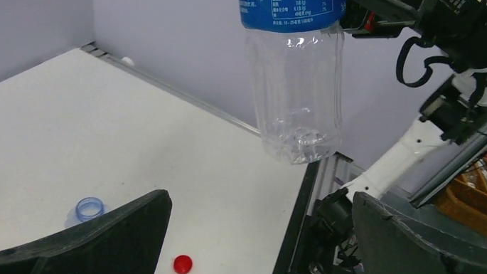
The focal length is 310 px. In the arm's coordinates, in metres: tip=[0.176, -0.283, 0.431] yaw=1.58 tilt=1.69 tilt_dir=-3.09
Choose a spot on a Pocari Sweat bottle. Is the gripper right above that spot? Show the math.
Pocari Sweat bottle: pixel (290, 15)
Going straight down, the gripper lands: below the image
Error right in the image ≈ -0.005 m
Error up in the image ≈ 0.085 m
Image right, in the arm's axes = (cos(yaw), sin(yaw)) = (cos(1.58), sin(1.58)) = (-0.009, 1.000)
Image up, in the arm's axes = (-sin(yaw), cos(yaw)) = (-1.000, -0.009)
Move = error right · image right + error up · image up = -0.005 · (-0.009, 1.000) + 0.085 · (-1.000, -0.009) = (-0.085, -0.006) m
Target = tip + move = (0.176, -0.283) + (-0.085, -0.006) = (0.091, -0.289) m
Distance to move = √((-0.085)² + (-0.006)²) = 0.085 m
Lined up (within 0.02 m)? 0.085 ≥ 0.02, so no
